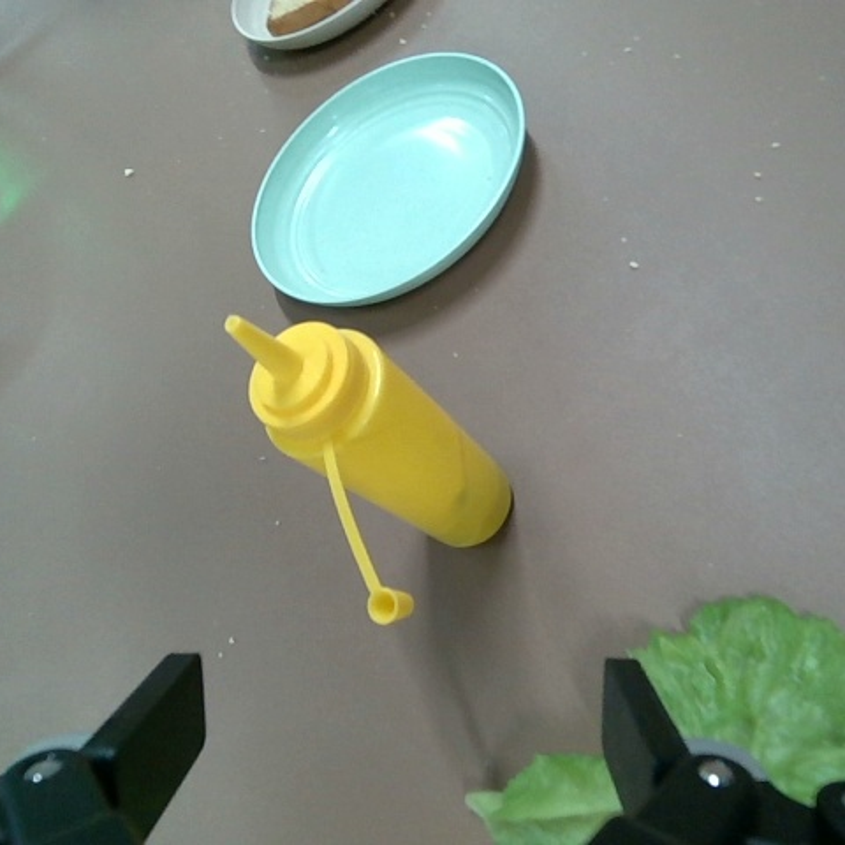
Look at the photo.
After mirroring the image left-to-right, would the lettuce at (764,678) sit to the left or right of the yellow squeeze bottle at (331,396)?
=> Left
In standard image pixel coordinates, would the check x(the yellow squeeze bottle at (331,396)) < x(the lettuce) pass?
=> Yes
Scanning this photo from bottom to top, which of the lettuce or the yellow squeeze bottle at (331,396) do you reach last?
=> The yellow squeeze bottle
